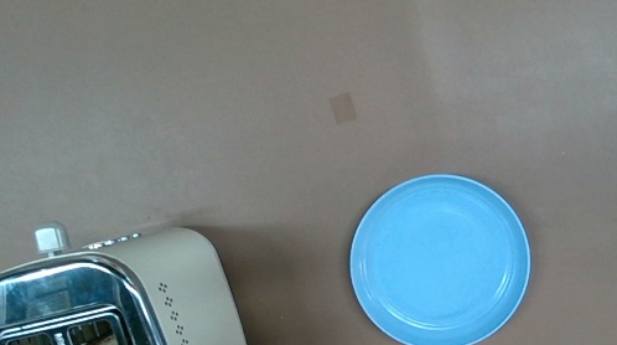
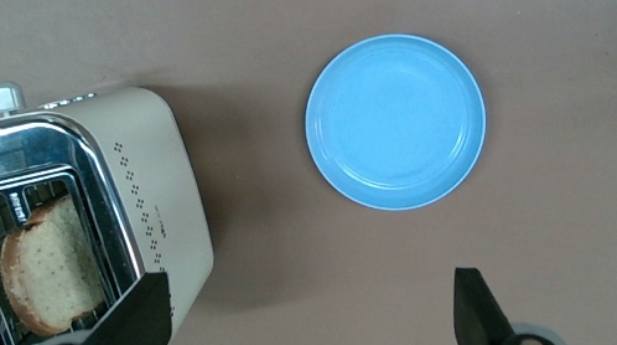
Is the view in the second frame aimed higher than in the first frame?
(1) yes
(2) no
(2)

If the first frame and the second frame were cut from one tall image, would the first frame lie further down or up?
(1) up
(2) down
(1)

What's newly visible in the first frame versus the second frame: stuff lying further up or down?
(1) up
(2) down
(1)

